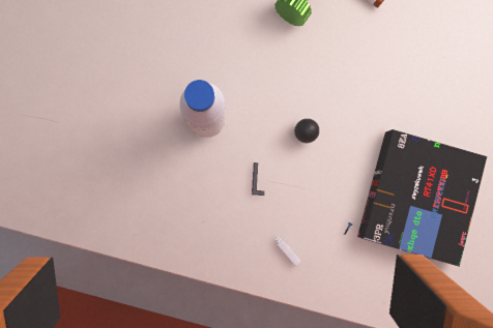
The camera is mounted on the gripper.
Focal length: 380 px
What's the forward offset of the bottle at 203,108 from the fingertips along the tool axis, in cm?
27.1
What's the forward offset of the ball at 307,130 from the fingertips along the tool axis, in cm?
37.3
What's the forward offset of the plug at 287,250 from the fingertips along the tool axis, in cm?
35.0
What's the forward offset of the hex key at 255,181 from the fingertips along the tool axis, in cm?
38.1
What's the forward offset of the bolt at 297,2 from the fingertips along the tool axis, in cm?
40.8
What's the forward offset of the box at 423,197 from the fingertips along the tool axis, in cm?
35.3
